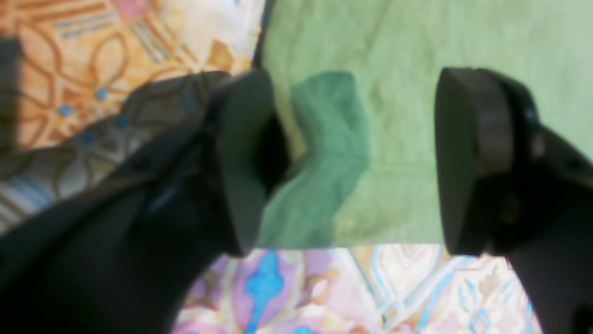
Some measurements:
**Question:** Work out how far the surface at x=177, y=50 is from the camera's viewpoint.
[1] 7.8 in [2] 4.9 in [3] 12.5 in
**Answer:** [2] 4.9 in

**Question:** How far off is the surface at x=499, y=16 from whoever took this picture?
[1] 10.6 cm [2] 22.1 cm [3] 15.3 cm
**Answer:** [3] 15.3 cm

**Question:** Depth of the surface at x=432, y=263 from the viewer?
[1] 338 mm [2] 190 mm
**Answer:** [2] 190 mm

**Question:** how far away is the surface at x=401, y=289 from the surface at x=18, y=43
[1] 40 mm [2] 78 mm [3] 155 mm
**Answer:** [3] 155 mm

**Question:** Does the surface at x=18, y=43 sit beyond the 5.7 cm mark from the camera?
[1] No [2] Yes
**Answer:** [2] Yes

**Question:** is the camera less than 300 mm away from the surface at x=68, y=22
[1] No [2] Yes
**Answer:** [2] Yes

